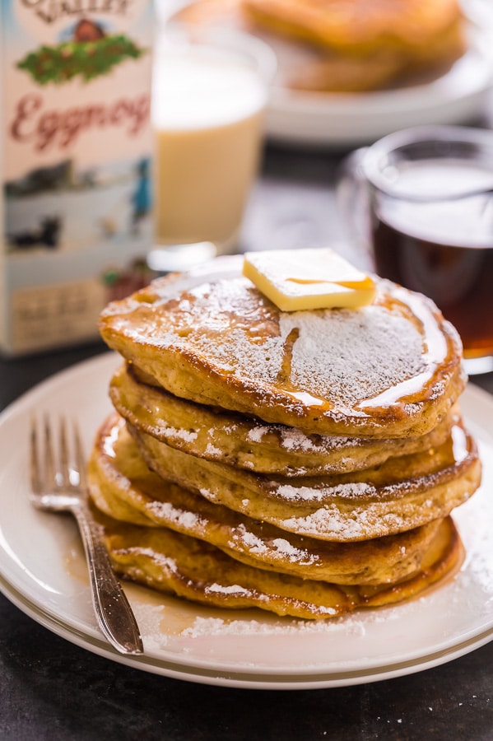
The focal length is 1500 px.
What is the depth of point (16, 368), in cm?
75.1
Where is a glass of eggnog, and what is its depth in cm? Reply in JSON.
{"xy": [206, 132], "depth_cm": 81.8}
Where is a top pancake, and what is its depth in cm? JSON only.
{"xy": [292, 354], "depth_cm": 54.5}
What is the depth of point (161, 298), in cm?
58.4
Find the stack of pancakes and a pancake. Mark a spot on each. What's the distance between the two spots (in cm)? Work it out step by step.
Stack of pancakes: at (280, 445), depth ≈ 52.5 cm
Pancake: at (258, 584), depth ≈ 54.5 cm
Offset across the image ≈ 5.2 cm
Depth offset = 54.5 - 52.5 = 2.0 cm
Total distance = √(offset across the image² + depth offset²) = √(5.2² + 2.0²) = 5.6 cm
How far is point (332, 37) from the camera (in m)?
1.018
